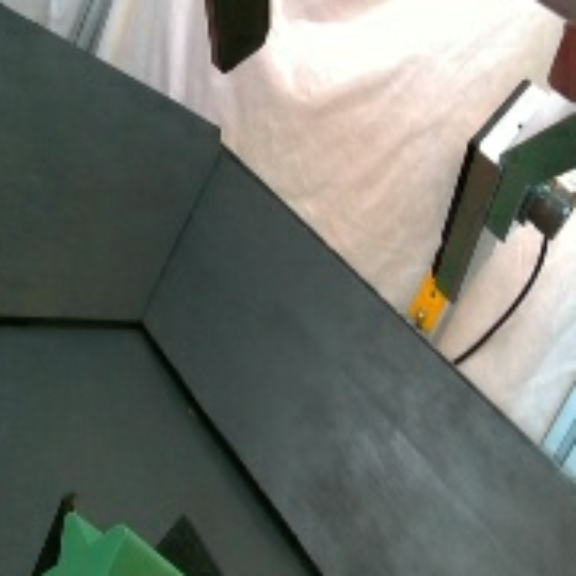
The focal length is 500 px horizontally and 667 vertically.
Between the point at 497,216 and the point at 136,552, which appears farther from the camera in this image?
the point at 136,552

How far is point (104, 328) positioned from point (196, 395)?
0.104m

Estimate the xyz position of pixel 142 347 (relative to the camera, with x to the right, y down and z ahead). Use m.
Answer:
(-0.147, 0.044, 0.515)

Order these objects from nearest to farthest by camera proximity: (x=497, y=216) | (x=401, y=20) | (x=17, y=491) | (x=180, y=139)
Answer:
(x=497, y=216)
(x=17, y=491)
(x=180, y=139)
(x=401, y=20)

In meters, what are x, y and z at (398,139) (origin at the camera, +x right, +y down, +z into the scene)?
(0.142, -0.144, 0.634)

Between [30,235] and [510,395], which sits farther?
[510,395]

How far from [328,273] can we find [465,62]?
0.272 meters

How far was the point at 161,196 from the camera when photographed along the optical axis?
22.24 inches

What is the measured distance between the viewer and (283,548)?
42.1 cm

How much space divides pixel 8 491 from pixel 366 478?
0.273m

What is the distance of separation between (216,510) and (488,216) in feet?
1.149

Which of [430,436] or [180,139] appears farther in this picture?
[180,139]

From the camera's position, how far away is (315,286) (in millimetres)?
544

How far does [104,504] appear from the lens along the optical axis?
348 millimetres

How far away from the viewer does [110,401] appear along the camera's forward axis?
1.406ft

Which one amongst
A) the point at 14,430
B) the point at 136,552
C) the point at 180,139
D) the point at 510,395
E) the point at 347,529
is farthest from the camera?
the point at 180,139

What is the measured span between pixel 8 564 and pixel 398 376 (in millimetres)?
337

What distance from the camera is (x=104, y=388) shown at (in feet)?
1.423

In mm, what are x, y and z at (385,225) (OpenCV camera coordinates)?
(124, -60, 631)

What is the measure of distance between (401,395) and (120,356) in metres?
0.268

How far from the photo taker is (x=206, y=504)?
406mm

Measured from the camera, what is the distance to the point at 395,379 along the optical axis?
0.490 meters

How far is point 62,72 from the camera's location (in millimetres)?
471
